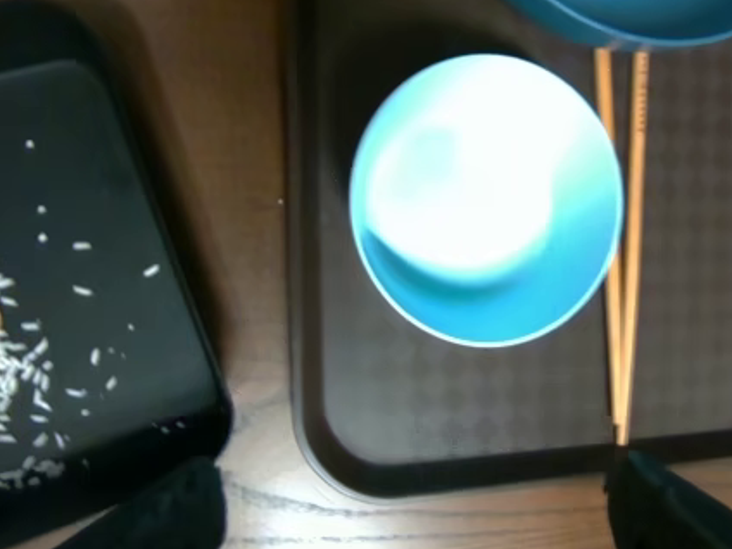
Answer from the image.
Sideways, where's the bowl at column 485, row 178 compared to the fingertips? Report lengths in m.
0.037 m right, roughly.
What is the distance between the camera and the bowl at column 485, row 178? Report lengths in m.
The depth is 0.276 m.
